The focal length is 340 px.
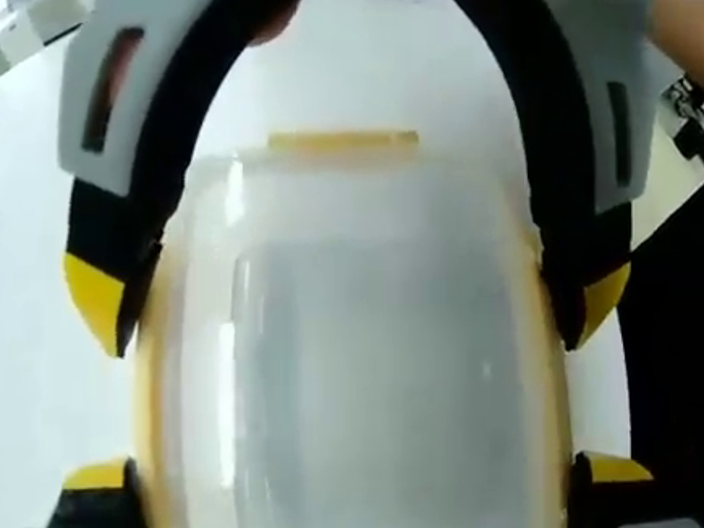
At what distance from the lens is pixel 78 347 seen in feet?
0.534

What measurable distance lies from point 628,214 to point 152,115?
4.81 inches

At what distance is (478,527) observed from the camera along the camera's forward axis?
13.5 centimetres

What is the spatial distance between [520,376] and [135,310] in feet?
0.624

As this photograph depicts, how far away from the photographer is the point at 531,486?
0.144m

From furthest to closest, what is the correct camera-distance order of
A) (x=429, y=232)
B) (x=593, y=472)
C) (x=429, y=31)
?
(x=429, y=31) → (x=429, y=232) → (x=593, y=472)

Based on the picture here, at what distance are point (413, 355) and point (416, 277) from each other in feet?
0.147

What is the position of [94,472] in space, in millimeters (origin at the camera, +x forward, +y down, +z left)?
(67, 60, 80)

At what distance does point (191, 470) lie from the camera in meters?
0.141

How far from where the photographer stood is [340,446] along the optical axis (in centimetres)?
15.3

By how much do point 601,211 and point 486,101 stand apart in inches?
9.58

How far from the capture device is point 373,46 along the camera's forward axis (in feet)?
0.969

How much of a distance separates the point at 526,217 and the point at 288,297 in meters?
0.169

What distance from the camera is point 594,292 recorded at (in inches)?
3.53

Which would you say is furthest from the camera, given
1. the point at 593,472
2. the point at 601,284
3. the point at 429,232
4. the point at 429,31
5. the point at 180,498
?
the point at 429,31

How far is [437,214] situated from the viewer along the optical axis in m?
0.212

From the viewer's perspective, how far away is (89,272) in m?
0.069

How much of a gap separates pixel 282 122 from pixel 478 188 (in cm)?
15.0

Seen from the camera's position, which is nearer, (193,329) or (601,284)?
(601,284)

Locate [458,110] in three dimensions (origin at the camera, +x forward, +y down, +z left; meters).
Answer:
(0.258, -0.131, -0.088)

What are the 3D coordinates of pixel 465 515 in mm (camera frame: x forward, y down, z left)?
(138, 132, -61)

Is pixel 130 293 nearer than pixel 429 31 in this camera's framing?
Yes
